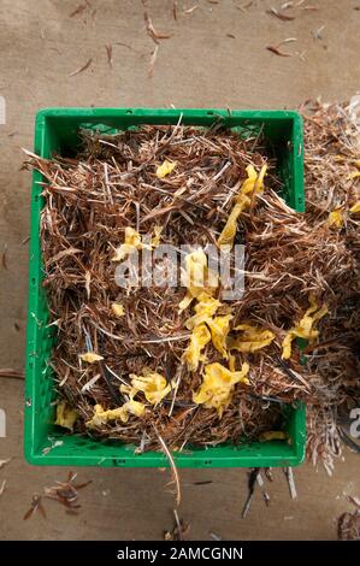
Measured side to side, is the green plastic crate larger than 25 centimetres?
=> Yes.
